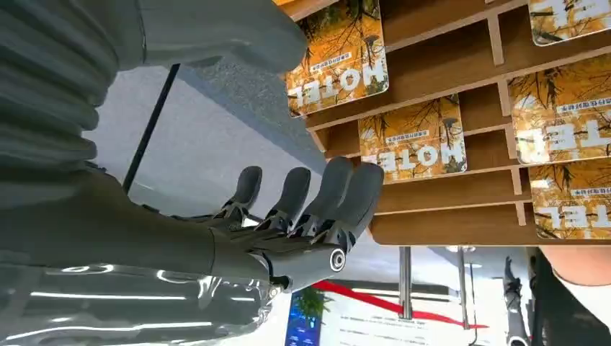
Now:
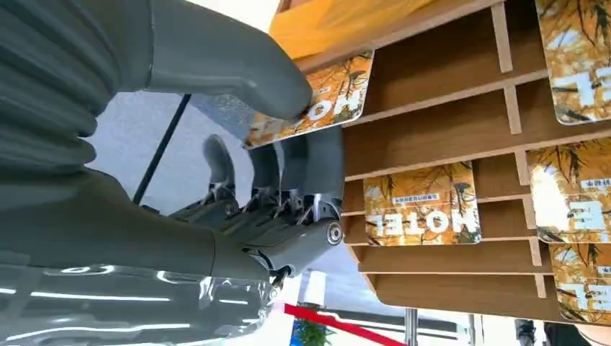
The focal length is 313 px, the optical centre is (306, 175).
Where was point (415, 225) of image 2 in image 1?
[407, 160]
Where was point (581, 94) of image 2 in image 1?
[555, 16]
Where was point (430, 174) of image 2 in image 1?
[420, 112]
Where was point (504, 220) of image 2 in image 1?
[489, 153]
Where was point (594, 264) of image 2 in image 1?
[568, 188]
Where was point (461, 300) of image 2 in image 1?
[451, 235]
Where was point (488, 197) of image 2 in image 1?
[474, 130]
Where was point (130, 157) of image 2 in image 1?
[121, 136]
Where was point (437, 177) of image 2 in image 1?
[427, 115]
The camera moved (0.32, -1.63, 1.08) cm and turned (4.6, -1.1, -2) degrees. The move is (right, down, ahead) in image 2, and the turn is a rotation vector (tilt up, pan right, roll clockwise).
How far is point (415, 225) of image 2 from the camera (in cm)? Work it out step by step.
In image 1: (407, 160)
Lens distortion: small
With the camera's turn undone = (407, 160) rotated by (-4.6, 1.1, 2) degrees = (414, 189)
Shift in y = 189 − 225 = -36 px
Pixels from centre = 189 − 175 = 14 px
Depth = (focal length × move down − pixels from centre × move ahead) / shift = (313 × (-1.63) − 14 × 1.08) / (-36) = (-510.19 − 15.12) / (-36) = -525.31 / (-36) = 14.6 cm
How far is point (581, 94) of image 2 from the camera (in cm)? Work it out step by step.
In image 1: (555, 16)
Lens distortion: small
With the camera's turn undone = (555, 16) rotated by (-4.6, 1.1, 2) degrees = (561, 53)
Shift in y = 53 − 94 = -41 px
Pixels from centre = 53 − 175 = -122 px
Depth = (focal length × move down − pixels from centre × move ahead) / shift = (313 × (-1.63) − (-122) × 1.08) / (-41) = (-510.19 − (-131.76)) / (-41) = -378.43 / (-41) = 9.2 cm
